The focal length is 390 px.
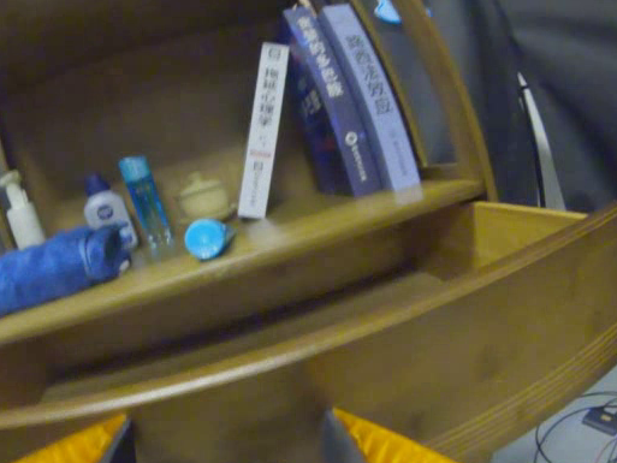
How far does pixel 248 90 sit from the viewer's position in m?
0.613

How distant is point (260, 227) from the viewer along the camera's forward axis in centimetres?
40.0

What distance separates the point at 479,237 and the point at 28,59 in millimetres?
635

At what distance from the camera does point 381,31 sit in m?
0.771

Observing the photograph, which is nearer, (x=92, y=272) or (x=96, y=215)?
(x=92, y=272)

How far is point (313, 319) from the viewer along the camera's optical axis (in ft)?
1.318

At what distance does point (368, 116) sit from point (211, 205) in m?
0.242

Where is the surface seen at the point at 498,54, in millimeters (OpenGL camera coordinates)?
(554, 568, -899)

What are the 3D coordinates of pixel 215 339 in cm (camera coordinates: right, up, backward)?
(-9.7, -13.3, -39.9)

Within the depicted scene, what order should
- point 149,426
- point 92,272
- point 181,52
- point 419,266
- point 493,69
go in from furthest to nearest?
1. point 493,69
2. point 181,52
3. point 419,266
4. point 92,272
5. point 149,426

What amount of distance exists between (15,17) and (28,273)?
1.178ft

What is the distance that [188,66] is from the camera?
581 mm

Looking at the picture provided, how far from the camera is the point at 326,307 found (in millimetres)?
421

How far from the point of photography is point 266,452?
0.134 metres

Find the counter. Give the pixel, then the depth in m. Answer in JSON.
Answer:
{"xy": [220, 275], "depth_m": 0.281}

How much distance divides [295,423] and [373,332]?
0.168 ft

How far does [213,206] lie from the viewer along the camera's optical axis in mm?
510

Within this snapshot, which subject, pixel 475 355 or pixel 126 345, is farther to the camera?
pixel 126 345
